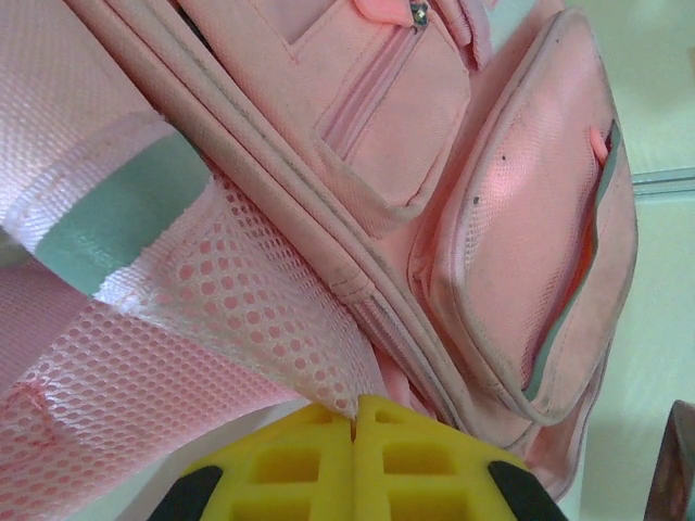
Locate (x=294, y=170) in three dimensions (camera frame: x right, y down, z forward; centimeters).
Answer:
(-1.2, -2.0, 9.4)

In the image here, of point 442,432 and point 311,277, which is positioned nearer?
point 442,432

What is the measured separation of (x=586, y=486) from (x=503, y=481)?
713 mm

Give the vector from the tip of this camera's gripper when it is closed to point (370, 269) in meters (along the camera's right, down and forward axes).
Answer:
(0.004, -0.032, 0.013)

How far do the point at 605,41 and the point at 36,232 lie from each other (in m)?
0.611

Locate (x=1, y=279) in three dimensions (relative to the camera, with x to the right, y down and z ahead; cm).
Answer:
(-5.9, 0.3, 7.2)

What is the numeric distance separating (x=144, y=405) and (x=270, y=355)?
31 millimetres

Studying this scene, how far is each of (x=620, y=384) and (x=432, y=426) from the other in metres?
0.705

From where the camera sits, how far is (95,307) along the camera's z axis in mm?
77

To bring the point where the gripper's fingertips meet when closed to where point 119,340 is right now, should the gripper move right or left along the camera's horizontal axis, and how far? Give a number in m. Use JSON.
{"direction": "left", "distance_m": 0.044}

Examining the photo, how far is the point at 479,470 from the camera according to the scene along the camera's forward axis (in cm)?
6.1

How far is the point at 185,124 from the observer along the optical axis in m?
0.079

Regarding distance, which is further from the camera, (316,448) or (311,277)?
(311,277)

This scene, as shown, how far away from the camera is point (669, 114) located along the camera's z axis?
0.567m

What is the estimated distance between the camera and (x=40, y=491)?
8.0cm

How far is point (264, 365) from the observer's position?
74 mm

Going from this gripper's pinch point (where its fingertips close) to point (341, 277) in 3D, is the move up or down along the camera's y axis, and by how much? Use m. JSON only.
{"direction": "up", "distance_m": 0.031}

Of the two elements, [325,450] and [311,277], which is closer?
[325,450]

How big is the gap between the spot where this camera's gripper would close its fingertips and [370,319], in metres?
0.026

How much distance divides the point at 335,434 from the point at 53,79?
0.069 meters

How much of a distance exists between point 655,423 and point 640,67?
0.479 m

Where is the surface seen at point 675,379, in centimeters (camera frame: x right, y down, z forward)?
(46.6, 17.0, 60.0)

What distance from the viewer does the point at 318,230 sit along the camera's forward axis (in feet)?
0.315

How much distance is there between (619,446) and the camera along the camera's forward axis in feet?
2.004

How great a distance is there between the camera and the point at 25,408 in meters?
0.074
